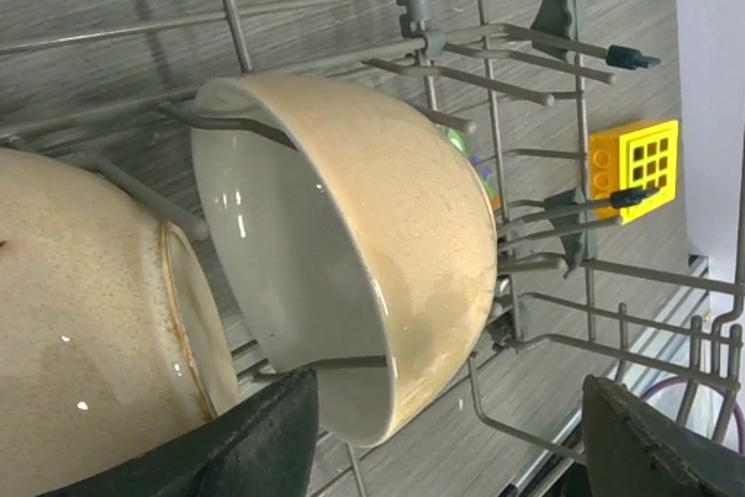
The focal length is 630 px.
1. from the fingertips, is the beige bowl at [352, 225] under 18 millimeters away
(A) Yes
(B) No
B
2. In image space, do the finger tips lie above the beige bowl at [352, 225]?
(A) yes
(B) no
B
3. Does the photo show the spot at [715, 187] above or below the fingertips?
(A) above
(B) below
A
